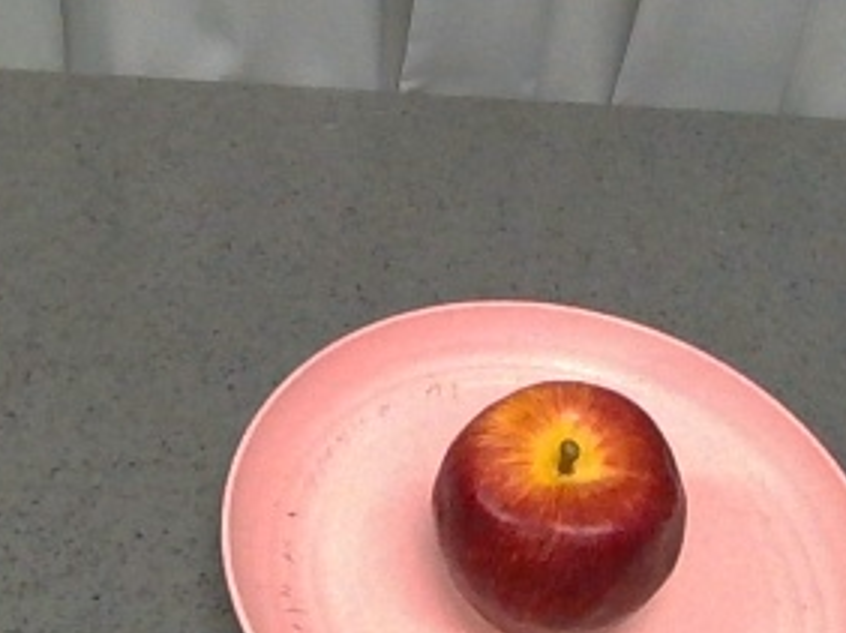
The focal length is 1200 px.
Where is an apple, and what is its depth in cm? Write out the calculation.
Position in the image: (556, 490)
Edges: (453, 581), (665, 439)
Span in pixels = √((665 - 453)² + (581 - 439)²) = 255 px
Real span ≈ 8.1 cm
Distance = focal length × real span / span in pixels = 1200 × 8.1 / 255 = 38.1 cm
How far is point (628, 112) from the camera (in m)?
0.710
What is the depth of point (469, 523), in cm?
37.1
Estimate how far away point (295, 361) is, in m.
0.514
